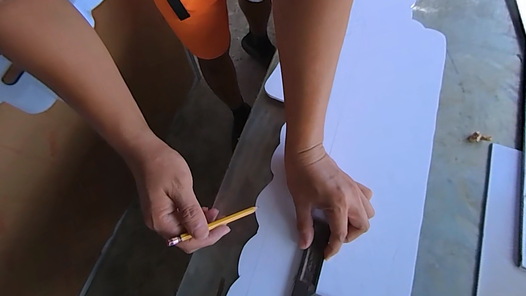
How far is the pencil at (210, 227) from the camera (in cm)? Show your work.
Edges: (167, 244), (257, 208)
Real size across the line of sight ≈ 11.3 cm
Size in the image = √((257 − 167)² + (244 − 208)²) = 97 px
Focal length ≈ 270 px
Depth = focal length × real size ÷ size in the image = 270 × 11.3 ÷ 97 = 31.5 cm
